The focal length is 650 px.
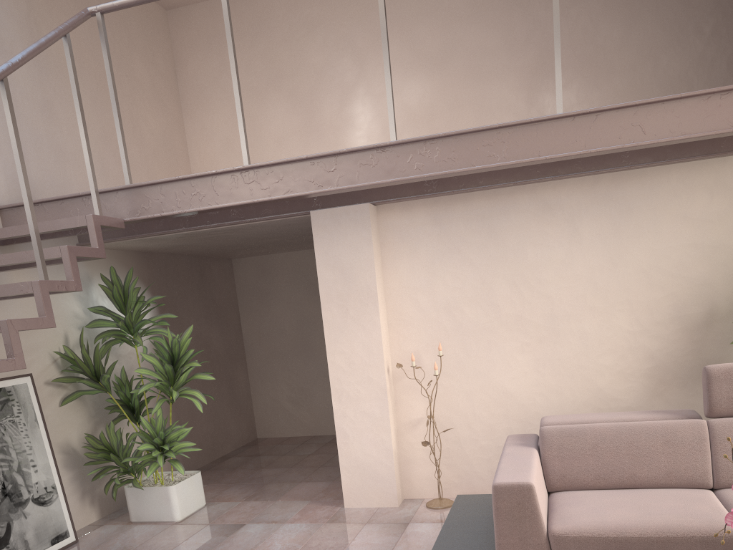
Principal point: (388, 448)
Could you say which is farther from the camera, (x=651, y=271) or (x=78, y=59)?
(x=78, y=59)

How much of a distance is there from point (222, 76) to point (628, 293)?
4489 millimetres

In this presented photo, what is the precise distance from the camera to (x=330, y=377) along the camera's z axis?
444 centimetres

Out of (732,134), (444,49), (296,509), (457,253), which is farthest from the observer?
(444,49)

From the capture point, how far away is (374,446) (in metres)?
4.48

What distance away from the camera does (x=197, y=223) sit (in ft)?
15.1

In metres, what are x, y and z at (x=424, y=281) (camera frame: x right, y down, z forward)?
(0.24, -1.11, 4.32)

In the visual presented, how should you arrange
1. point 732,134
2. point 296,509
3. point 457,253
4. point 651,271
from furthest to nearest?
point 296,509 → point 457,253 → point 651,271 → point 732,134

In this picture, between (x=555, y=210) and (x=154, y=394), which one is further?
(x=154, y=394)

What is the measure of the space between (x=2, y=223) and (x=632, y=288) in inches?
159

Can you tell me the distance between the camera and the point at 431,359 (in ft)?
14.5

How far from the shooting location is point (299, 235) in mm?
5552

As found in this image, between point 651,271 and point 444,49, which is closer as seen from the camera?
point 651,271

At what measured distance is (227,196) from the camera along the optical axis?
378 cm

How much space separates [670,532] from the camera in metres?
2.70

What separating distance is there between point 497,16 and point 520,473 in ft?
14.8

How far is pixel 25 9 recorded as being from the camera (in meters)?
4.45

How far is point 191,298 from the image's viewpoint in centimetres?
633

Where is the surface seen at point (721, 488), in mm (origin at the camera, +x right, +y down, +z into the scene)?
(1597, 193, 3115)

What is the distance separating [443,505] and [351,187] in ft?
6.87

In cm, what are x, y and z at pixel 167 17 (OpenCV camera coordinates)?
(-208, -406, 611)

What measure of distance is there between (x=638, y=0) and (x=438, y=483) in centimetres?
422

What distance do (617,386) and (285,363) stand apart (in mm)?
4108
